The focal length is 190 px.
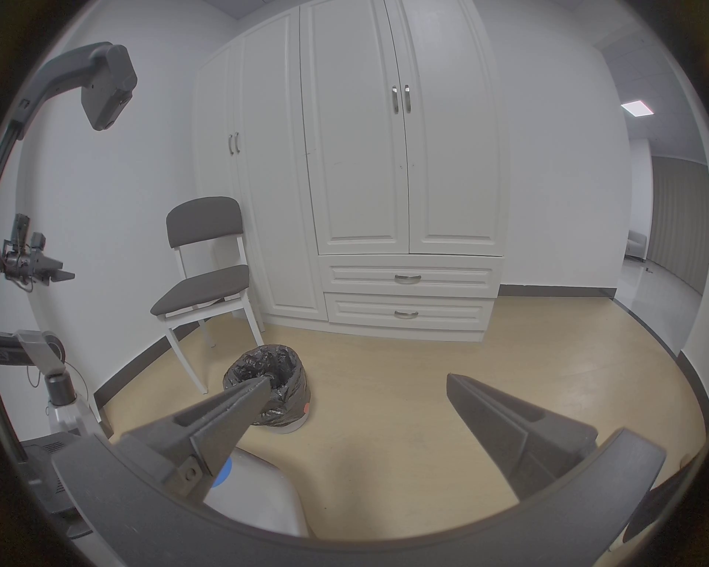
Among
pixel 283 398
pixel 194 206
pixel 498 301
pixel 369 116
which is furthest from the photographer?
pixel 498 301

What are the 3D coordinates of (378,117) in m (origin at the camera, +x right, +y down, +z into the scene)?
(0.092, -0.616, 0.569)

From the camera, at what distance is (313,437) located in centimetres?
51.2

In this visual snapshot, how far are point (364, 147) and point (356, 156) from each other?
48mm

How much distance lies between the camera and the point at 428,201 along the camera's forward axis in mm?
656

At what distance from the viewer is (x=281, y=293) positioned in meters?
1.02

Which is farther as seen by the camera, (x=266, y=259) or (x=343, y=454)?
(x=266, y=259)

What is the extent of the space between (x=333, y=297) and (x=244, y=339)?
2.028 ft

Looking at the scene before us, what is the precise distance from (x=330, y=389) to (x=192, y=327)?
1.13 metres

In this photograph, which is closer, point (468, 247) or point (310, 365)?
point (468, 247)

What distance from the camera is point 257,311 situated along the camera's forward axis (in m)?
1.04

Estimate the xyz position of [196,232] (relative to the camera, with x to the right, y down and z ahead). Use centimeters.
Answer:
(-76.0, -25.1, 74.3)

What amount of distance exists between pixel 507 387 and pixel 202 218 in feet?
5.02

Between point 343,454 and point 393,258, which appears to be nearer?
point 343,454

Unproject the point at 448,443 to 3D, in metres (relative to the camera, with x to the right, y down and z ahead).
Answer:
(0.288, 0.487, 0.444)

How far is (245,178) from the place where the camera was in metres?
0.79

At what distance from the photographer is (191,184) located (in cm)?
100.3

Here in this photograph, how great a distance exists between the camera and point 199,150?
780 mm

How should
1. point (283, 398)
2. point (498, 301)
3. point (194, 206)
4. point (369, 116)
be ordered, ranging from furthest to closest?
point (498, 301), point (194, 206), point (369, 116), point (283, 398)

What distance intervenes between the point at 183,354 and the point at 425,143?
122.2 centimetres

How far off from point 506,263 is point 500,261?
679 mm

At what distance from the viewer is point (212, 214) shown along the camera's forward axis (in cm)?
76.7

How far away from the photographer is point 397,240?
0.75 meters
